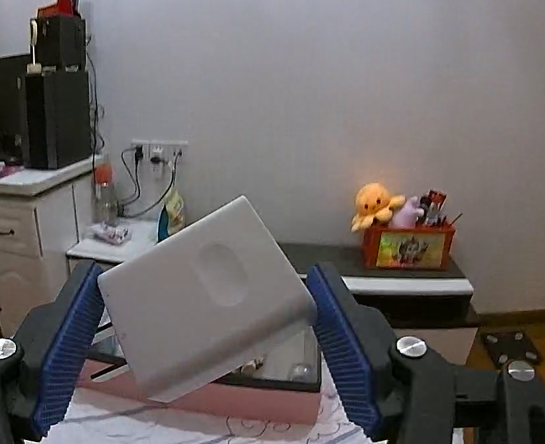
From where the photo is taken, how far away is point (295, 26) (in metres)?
1.38

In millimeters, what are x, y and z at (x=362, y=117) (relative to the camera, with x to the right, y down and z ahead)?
(343, -377, 1464)

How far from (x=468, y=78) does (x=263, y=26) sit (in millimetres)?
824

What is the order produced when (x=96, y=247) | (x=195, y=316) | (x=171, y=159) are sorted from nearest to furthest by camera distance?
(x=195, y=316)
(x=96, y=247)
(x=171, y=159)

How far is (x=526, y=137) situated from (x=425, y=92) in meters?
0.50

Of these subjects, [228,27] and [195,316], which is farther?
[228,27]

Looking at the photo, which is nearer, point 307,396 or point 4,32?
point 307,396

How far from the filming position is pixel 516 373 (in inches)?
2.66

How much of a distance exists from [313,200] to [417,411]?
152.3 cm

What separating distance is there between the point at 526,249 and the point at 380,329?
1.87m

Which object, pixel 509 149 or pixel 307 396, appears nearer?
pixel 307 396

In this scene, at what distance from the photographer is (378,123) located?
146.5 cm

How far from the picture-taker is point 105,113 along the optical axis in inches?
60.21

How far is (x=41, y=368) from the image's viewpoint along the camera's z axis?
6.3cm

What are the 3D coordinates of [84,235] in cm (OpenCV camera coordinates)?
(-71.5, 6.5, 144.6)

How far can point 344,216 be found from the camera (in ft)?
5.20

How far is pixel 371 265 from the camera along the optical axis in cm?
143.3

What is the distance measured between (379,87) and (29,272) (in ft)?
4.64

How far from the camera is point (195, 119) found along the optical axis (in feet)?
4.96

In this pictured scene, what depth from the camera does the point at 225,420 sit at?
0.38m

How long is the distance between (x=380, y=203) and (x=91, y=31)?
1.33m

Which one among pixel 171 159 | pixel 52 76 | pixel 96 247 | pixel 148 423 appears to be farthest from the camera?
pixel 171 159

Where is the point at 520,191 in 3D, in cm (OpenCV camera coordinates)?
(106.5, -8.7, 149.7)
